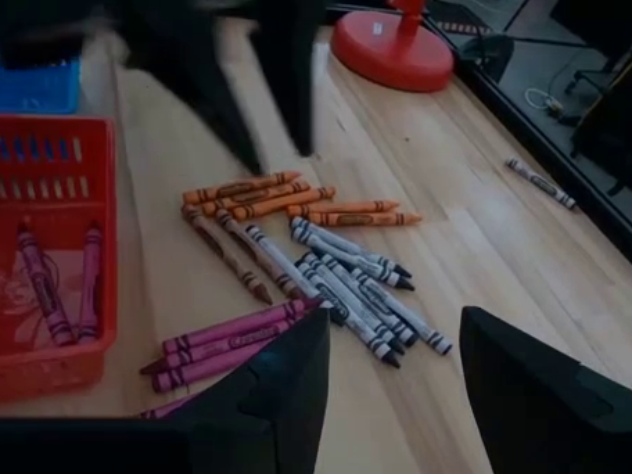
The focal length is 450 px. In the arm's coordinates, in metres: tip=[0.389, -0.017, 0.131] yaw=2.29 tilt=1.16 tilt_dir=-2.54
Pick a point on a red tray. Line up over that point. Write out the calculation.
Red tray: at (86, 151)
Going straight down, the gripper lands: below the picture
Offset right in the picture ≈ -0.147 m
Offset up in the picture ≈ 0.159 m
Picture right, in the arm's axes = (cos(yaw), sin(yaw)) = (cos(2.29), sin(2.29)) = (-0.659, 0.752)
Picture up, in the arm's axes = (-sin(yaw), cos(yaw)) = (-0.752, -0.659)
Move = offset right · picture right + offset up · picture up = -0.147 · (-0.659, 0.752) + 0.159 · (-0.752, -0.659) = (-0.023, -0.215) m
Goal = tip + move = (0.389, -0.017) + (-0.023, -0.215) = (0.366, -0.232) m
Distance to move = √((-0.023)² + (-0.215)²) = 0.216 m
Lined up before moving (within 0.02 m)? 0.216 ≥ 0.02, so no
